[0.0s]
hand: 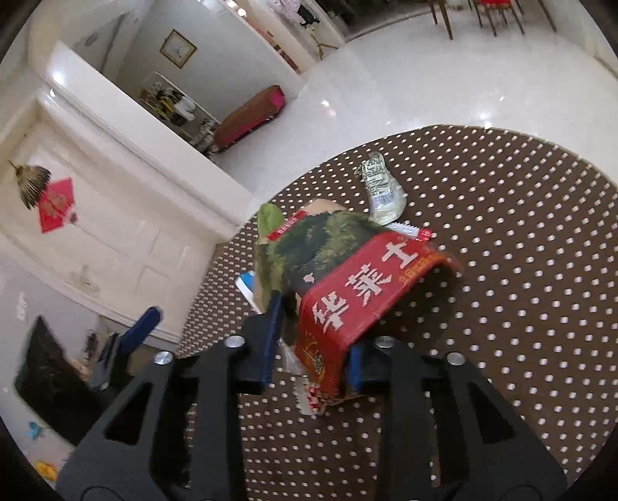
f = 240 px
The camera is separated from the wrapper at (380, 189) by 7.6 inches.
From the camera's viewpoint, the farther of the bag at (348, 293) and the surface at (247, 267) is the surface at (247, 267).
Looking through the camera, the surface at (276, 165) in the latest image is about 79.3 inches away.
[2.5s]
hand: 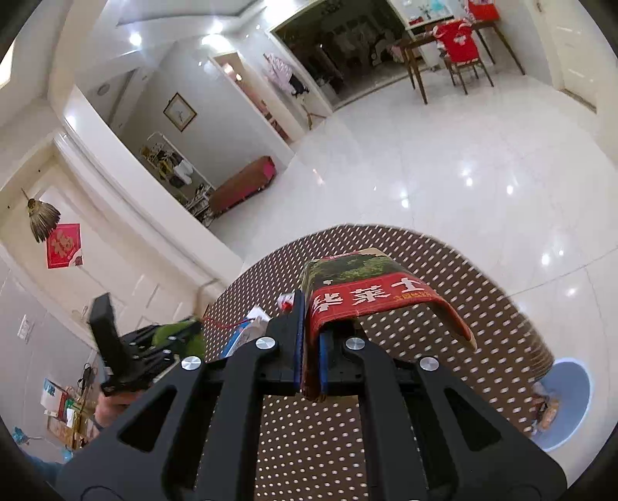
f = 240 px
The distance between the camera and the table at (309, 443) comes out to 7.2 inches.
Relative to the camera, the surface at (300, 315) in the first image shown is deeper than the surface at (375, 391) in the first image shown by 1.7 inches.
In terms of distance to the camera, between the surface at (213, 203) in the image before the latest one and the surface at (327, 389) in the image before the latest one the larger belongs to the surface at (213, 203) in the image before the latest one.
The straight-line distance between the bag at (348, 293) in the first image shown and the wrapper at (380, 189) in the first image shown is 4.8 inches.
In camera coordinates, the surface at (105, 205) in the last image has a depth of 50.5 inches.
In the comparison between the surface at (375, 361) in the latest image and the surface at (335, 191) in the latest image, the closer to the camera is the surface at (375, 361) in the latest image.
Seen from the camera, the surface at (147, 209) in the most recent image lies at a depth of 57.9 inches.
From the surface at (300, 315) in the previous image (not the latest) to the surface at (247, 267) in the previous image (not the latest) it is 7.3 inches.
